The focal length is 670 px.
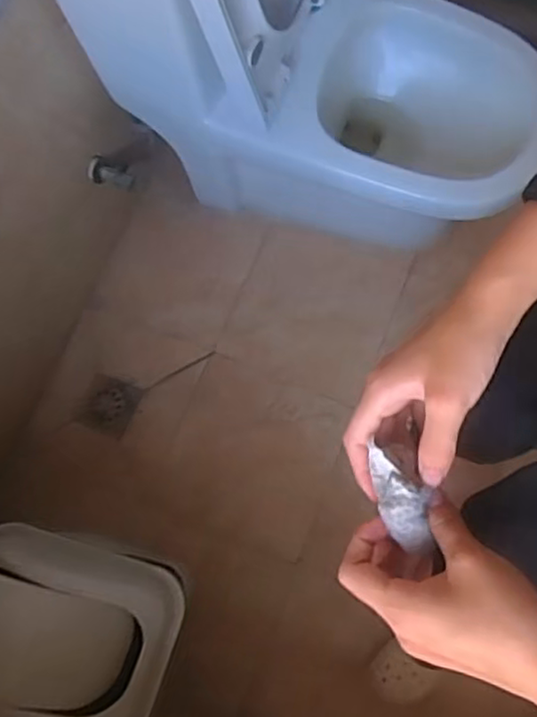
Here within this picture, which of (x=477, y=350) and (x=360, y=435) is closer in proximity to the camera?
(x=477, y=350)

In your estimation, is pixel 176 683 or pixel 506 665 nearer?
pixel 506 665

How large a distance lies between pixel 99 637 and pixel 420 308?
30.49 inches

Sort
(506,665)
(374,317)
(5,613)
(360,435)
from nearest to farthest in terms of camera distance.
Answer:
1. (506,665)
2. (360,435)
3. (5,613)
4. (374,317)

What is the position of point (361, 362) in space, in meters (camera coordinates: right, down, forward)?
(0.186, 0.005, 1.305)

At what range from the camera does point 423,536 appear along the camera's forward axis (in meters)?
0.373

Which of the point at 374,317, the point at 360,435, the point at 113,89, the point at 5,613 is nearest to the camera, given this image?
the point at 360,435

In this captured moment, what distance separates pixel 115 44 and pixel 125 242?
1.680 ft

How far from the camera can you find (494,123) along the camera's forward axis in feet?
3.708

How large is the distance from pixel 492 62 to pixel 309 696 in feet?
3.682

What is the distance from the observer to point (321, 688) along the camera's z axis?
47.25 inches

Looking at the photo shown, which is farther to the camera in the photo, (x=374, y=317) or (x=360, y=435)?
(x=374, y=317)

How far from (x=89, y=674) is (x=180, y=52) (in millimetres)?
769

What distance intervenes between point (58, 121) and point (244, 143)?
271 mm

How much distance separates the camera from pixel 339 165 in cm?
97.6

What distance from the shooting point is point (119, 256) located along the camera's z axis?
1.347 m

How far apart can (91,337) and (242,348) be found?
286 millimetres

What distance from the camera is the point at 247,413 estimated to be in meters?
1.309

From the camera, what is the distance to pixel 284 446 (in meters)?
1.286

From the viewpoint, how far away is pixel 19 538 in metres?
0.958

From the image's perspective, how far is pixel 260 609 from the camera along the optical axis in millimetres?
1234

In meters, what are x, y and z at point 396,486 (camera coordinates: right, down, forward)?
(0.071, 0.069, 0.369)

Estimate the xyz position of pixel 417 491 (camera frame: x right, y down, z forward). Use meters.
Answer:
(0.083, 0.072, 0.367)
